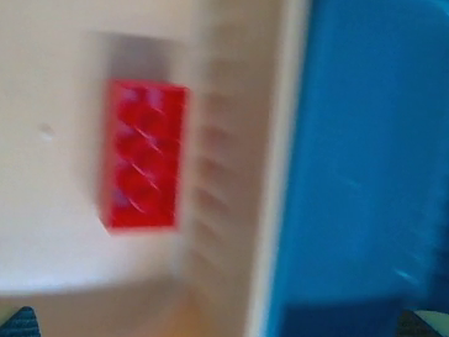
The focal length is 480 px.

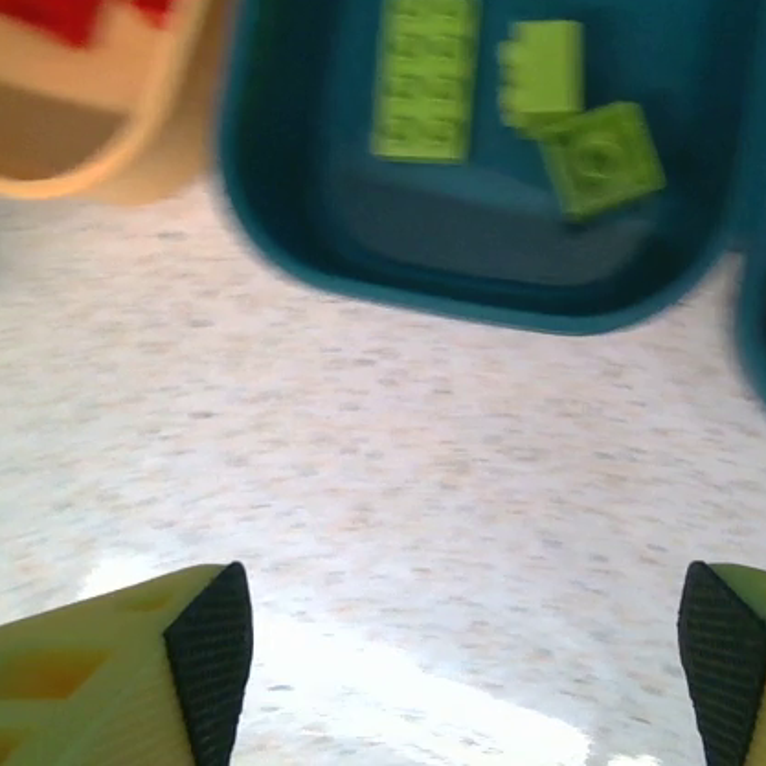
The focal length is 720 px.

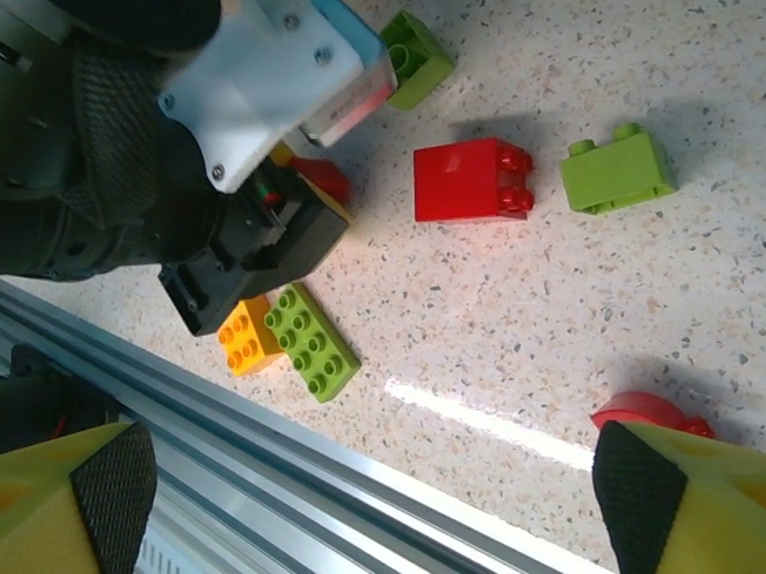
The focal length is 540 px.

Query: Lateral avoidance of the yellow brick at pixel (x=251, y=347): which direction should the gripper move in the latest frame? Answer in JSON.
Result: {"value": "right"}
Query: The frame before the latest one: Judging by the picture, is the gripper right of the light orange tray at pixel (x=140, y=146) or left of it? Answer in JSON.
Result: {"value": "right"}
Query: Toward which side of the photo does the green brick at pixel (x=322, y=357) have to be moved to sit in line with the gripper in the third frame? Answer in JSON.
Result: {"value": "right"}
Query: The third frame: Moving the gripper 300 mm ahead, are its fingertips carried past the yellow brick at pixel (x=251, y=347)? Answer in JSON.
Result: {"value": true}
